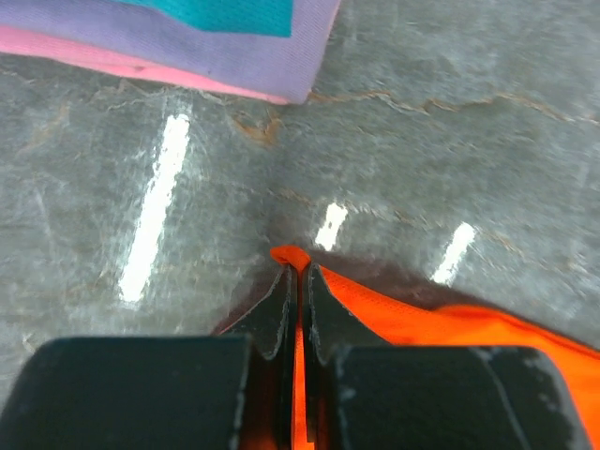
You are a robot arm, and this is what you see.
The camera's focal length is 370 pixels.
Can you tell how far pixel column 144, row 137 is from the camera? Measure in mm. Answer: Looks like 139 mm.
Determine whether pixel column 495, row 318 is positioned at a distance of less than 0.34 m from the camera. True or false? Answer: True
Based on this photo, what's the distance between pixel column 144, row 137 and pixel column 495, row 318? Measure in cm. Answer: approx 18.4 cm
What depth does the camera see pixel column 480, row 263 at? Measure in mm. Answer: About 178 mm from the camera.
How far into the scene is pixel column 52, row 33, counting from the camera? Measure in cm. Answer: 9.8 cm, roughly.
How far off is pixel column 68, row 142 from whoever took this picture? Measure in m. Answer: It's roughly 0.136 m from the lens.
